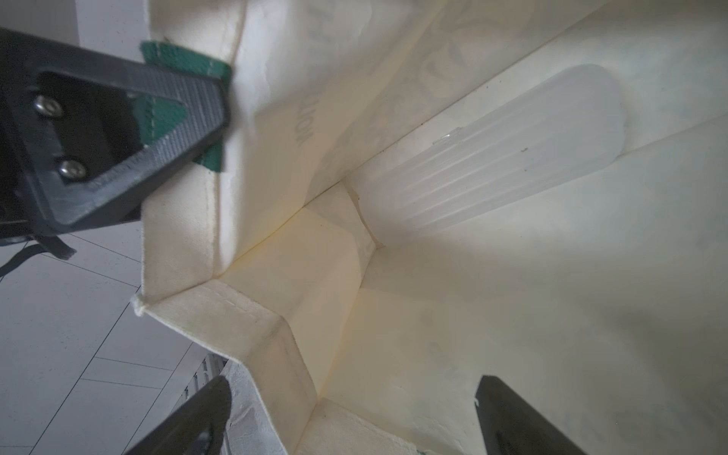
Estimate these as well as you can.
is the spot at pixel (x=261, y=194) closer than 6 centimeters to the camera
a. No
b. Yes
a
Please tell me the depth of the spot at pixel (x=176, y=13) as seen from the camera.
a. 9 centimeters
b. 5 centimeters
a
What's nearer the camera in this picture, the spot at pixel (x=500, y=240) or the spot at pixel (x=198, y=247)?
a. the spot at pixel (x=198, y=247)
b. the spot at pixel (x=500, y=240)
a
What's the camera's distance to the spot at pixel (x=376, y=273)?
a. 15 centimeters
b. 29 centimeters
b
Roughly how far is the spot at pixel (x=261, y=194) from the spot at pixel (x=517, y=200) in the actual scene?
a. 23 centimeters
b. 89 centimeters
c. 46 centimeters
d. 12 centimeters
a
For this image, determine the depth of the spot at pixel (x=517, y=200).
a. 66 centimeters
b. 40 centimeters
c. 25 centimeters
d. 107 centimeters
c
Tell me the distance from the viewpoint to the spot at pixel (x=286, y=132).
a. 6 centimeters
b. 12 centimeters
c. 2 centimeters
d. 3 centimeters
b
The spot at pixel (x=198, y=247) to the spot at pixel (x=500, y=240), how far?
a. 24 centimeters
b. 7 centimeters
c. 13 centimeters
a
